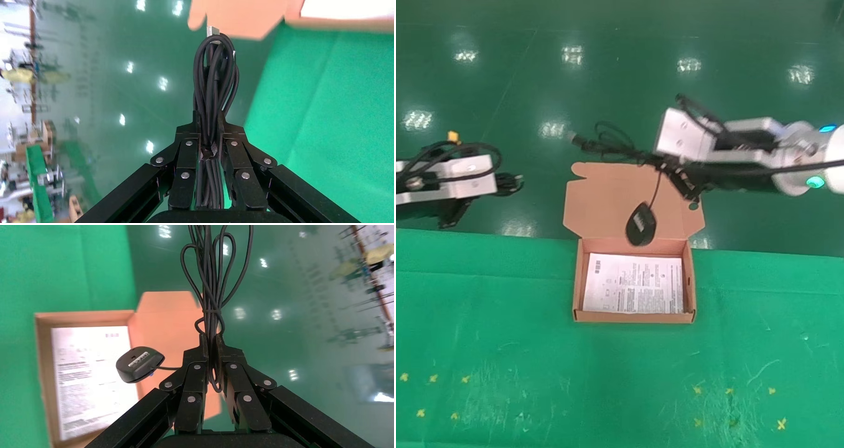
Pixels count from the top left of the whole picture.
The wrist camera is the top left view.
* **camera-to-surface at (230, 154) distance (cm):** 11
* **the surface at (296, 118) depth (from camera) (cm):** 38
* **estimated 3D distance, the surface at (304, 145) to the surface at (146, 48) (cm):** 58
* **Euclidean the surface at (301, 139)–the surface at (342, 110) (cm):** 8
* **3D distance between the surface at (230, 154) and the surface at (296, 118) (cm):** 31
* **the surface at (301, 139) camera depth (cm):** 37
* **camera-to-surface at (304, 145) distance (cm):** 37
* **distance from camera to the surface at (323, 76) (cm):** 34
